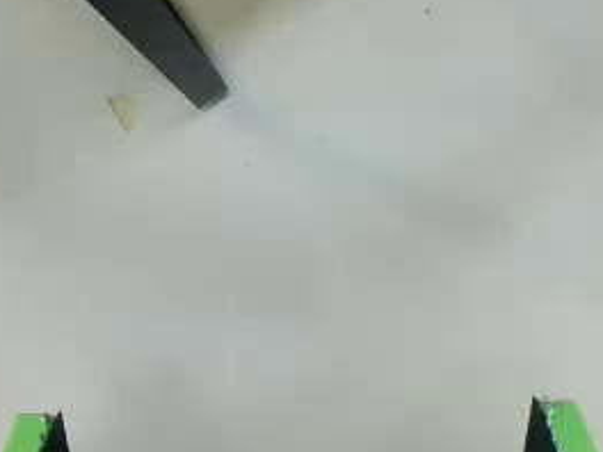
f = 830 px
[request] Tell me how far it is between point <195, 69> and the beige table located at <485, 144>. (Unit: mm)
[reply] About 87 mm apart.
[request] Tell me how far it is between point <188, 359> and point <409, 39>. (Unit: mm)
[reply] About 116 mm apart.
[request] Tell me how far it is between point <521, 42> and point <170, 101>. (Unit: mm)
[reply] About 108 mm apart.
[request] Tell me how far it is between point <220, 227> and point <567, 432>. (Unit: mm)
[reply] About 141 mm apart.
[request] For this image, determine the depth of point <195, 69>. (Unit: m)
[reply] It's about 0.216 m away.
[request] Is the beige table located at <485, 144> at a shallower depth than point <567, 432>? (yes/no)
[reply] No
